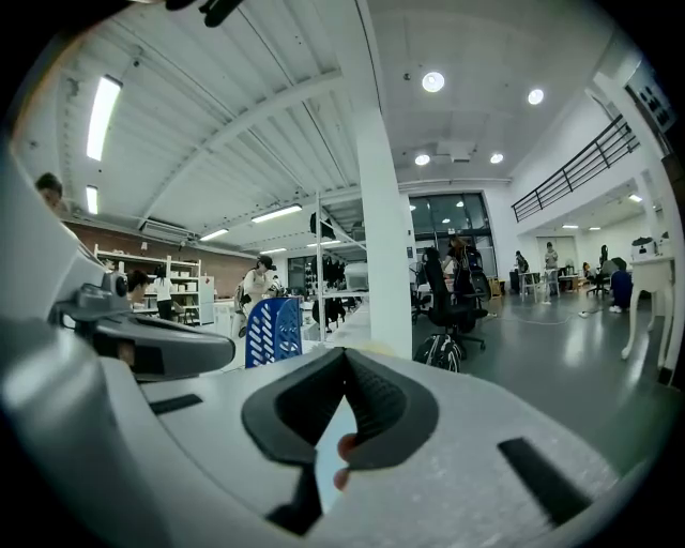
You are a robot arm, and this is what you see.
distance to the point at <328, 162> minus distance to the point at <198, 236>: -1.8 m.
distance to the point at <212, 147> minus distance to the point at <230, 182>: -1.0 m.
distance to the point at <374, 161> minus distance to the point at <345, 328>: -0.7 m.
